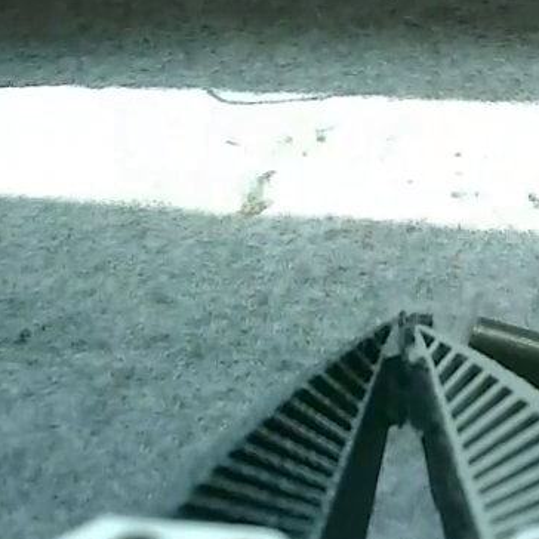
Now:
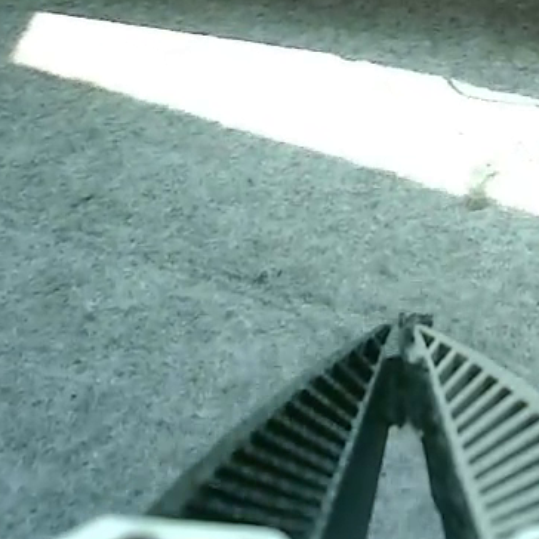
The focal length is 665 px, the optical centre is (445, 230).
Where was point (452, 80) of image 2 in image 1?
[212, 89]
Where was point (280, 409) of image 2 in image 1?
on the gripper
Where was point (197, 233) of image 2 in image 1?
out of view
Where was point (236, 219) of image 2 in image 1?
out of view
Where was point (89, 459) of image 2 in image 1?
out of view
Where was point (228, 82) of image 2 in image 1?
out of view
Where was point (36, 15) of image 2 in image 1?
out of view
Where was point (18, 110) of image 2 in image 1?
out of view
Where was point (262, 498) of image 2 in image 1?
on the gripper
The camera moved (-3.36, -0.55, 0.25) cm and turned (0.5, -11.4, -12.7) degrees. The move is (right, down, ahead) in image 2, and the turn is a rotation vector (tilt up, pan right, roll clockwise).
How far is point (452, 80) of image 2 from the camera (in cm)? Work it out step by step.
In image 1: (212, 89)
Lens distortion: small
With the camera's turn undone = (212, 89) rotated by (-0.5, 11.4, 12.7) degrees = (386, 69)
Disparity in x = 386 - 452 = -66 px
Pixels from centre = 386 - 445 = -59 px
Depth = (focal length · move right - pixels from centre · move ahead) / disparity = (665 · (-3.36) - (-59) · 0.25) / (-66) = (-2234.4 - (-14.75)) / (-66) = -2219.65 / (-66) = 33.6 cm
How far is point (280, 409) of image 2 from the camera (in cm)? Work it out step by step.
In image 1: it moves with the camera, so can't triangulate
Depth by eye ≈ 10.1 cm
